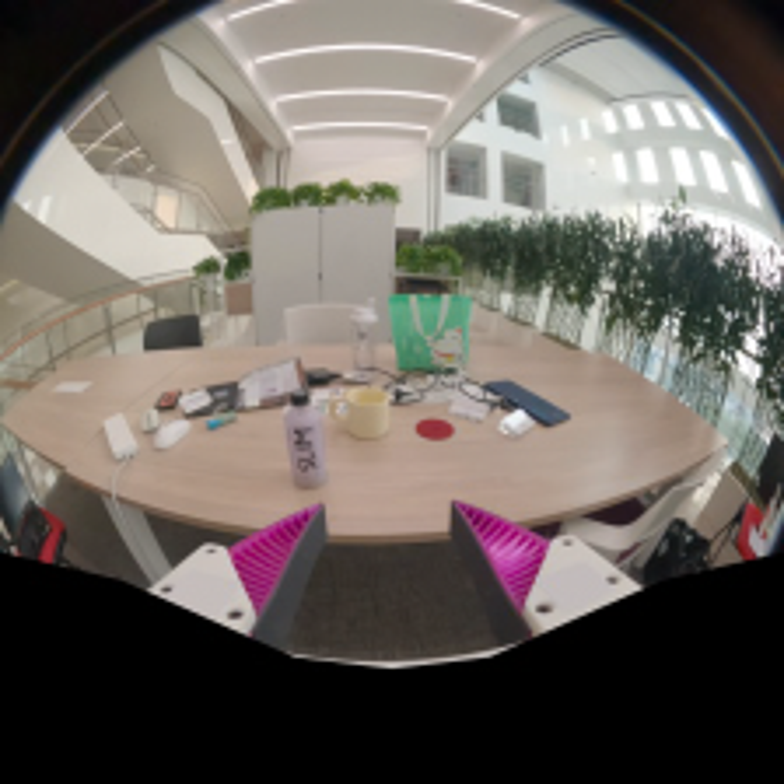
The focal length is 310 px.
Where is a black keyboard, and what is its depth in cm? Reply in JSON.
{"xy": [547, 414], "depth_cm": 76.3}
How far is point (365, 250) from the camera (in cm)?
302.7
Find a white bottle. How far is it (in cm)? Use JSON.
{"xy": [302, 421], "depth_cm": 45.6}
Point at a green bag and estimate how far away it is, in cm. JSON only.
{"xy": [428, 330], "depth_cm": 99.0}
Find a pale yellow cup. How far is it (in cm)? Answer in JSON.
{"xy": [362, 411], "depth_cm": 63.6}
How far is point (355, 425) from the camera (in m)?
0.656
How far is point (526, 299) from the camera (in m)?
3.562
